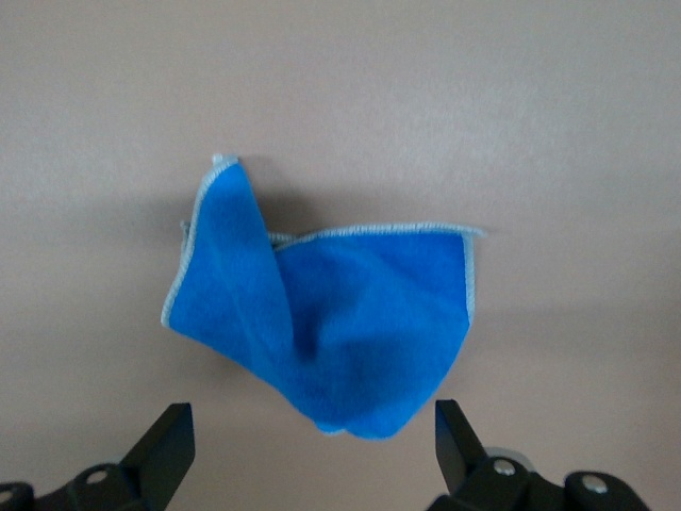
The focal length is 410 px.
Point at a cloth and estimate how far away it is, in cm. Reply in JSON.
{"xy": [351, 318], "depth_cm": 23.7}
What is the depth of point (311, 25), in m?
0.237
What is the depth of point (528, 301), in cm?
26.1
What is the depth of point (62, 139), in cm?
25.8
